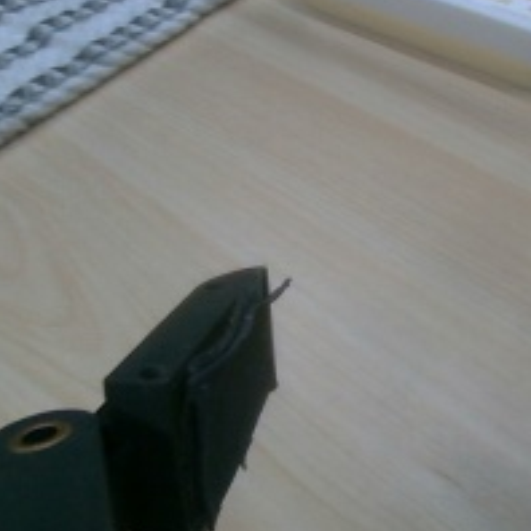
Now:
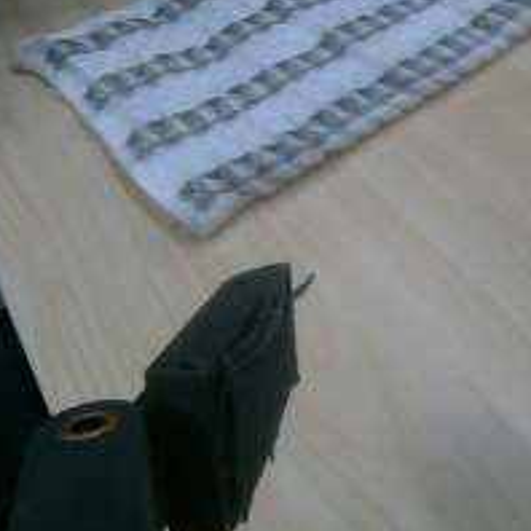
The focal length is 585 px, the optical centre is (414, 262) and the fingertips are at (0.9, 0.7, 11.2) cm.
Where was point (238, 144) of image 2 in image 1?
out of view
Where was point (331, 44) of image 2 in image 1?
[36, 36]
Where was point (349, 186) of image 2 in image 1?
[53, 146]
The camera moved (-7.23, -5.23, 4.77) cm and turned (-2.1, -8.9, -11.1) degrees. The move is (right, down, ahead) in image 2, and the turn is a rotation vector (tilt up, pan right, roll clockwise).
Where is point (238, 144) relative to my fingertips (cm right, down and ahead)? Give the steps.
In image 1: out of view, so can't triangulate
Estimated depth ≈ 19.9 cm
Right of the camera = (x − centre x) × depth ÷ focal length = (238 − 414) × 19.9 ÷ 585 = -6.0 cm
Down from the camera = (y − centre y) × depth ÷ focal length = (144 − 262) × 19.9 ÷ 585 = -4.0 cm
From the fingertips = (right, down, depth) − fingertips = (-6.0, -4.0, 19.9) − (0.9, 0.7, 11.2) = (-6.9, -4.7, 8.7) cm
Between the fingers? no
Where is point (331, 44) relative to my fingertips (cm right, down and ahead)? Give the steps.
In image 1: (36, 36)
Lens distortion: small
With the camera's turn undone = (36, 36) rotated by (2.1, 8.9, 11.1) degrees = (196, -27)
Shift in x = 196 − 331 = -135 px
Pixels from centre = 196 − 414 = -218 px
Depth = (focal length × move right − pixels from centre × move ahead) ÷ shift = (585 × (-7.23) − (-218) × 4.77) ÷ (-135) = (-4229.55 − (-1039.86)) ÷ (-135) = -3189.69 ÷ (-135) = 23.6 cm
Right of the camera = (x − centre x) × depth ÷ focal length = (331 − 414) × 23.6 ÷ 585 = -3.3 cm
Down from the camera = (y − centre y) × depth ÷ focal length = (44 − 262) × 23.6 ÷ 585 = -8.8 cm
From the fingertips = (right, down, depth) − fingertips = (-3.3, -8.8, 23.6) − (0.9, 0.7, 11.2) = (-4.2, -9.5, 12.4) cm
Between the fingers? no
